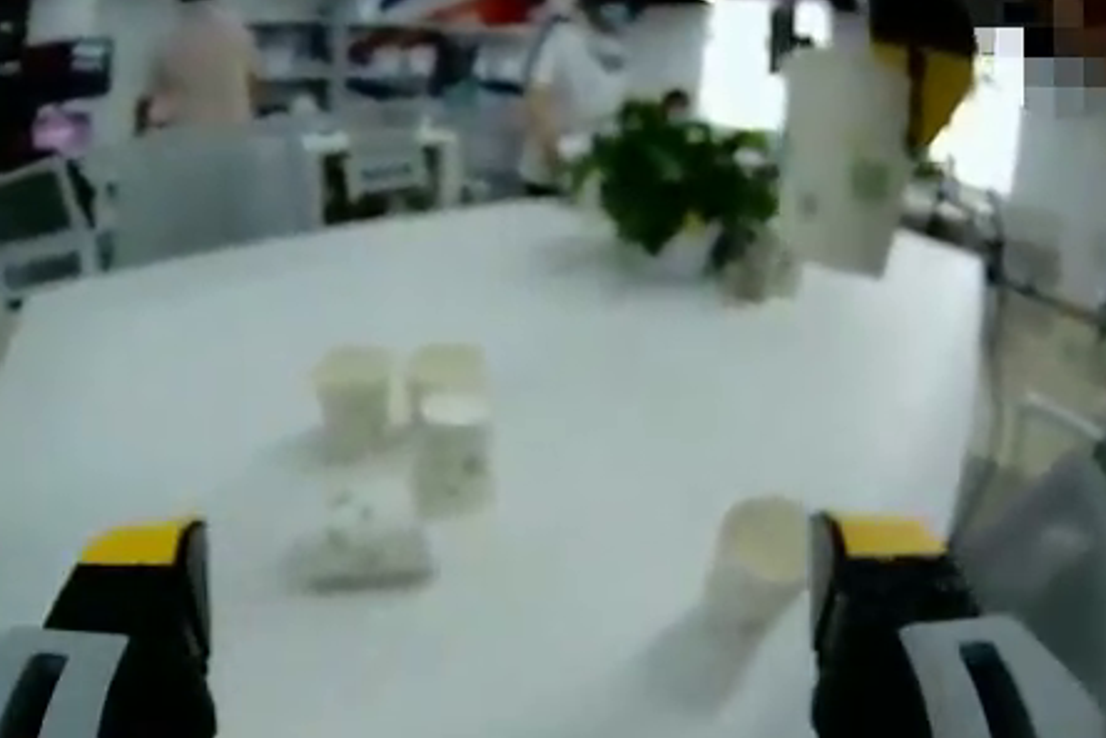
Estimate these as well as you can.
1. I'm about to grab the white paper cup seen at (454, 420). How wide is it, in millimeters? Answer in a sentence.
The physical width of the white paper cup seen at (454, 420) comes out to 53 mm.
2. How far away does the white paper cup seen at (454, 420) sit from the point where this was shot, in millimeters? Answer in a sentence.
Relative to the camera, the white paper cup seen at (454, 420) sits at a depth of 370 mm.
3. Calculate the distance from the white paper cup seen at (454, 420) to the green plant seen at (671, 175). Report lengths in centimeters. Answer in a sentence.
As the crow flies, the white paper cup seen at (454, 420) to the green plant seen at (671, 175) is 54.8 cm.
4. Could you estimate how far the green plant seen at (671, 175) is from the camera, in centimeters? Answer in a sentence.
The distance from the camera to the green plant seen at (671, 175) is 74.9 cm.
